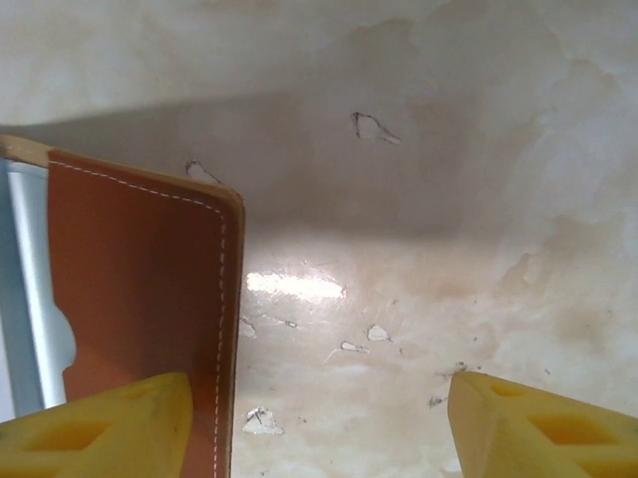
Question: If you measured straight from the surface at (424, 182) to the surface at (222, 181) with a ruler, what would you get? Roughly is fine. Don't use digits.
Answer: six centimetres

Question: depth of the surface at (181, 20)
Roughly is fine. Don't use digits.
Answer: ten centimetres

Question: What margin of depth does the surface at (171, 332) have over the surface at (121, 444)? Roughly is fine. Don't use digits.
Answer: four centimetres

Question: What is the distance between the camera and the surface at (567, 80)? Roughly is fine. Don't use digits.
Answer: twelve centimetres

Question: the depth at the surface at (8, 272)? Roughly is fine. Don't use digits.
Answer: eleven centimetres

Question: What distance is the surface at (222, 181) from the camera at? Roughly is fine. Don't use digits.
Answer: twelve centimetres

